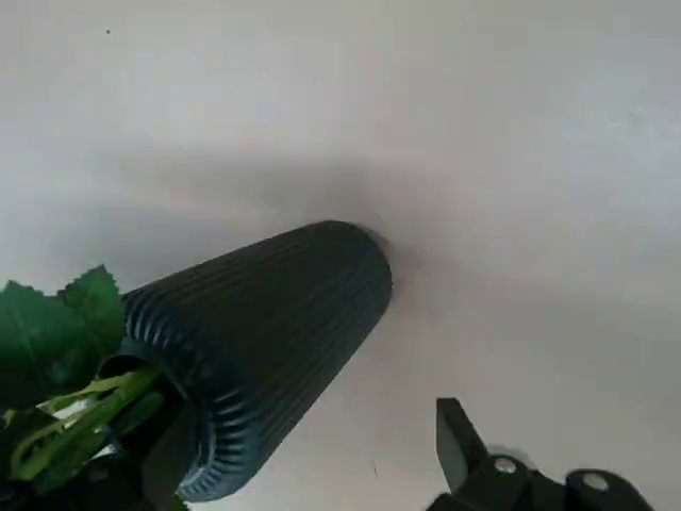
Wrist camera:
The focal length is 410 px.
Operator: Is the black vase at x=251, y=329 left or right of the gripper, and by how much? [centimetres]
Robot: 3 cm left
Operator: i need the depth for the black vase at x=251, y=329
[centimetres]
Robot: about 18 cm
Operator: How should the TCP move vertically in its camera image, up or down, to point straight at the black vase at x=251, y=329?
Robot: up
